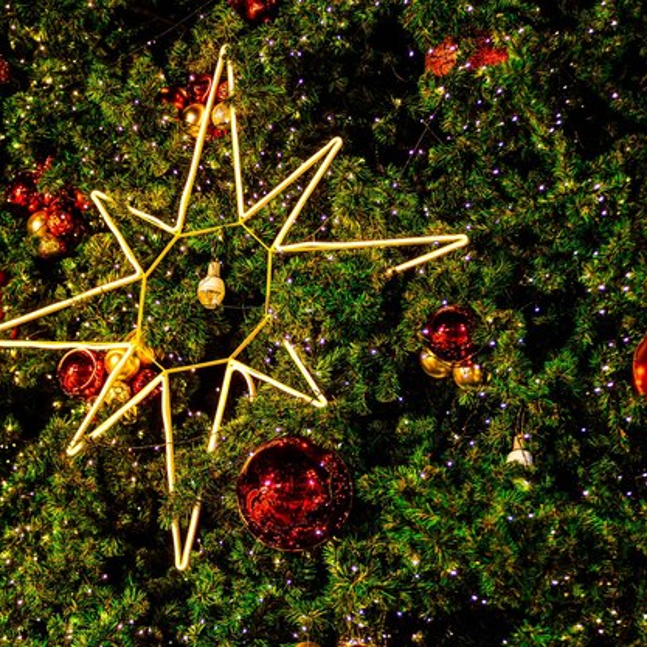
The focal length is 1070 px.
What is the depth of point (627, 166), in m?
1.946
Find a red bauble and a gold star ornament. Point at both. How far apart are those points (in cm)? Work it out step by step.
Red bauble: pixel (294, 494), depth ≈ 178.6 cm
Gold star ornament: pixel (208, 298), depth ≈ 194.9 cm
Difference across the image ≈ 36.0 cm
Depth difference = 194.9 - 178.6 = 16.3 cm
Distance = √(difference across the image² + depth difference²) = √(36.0² + 16.3²) = 39.5 cm
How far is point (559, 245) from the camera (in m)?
1.961
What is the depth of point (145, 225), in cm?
218.6
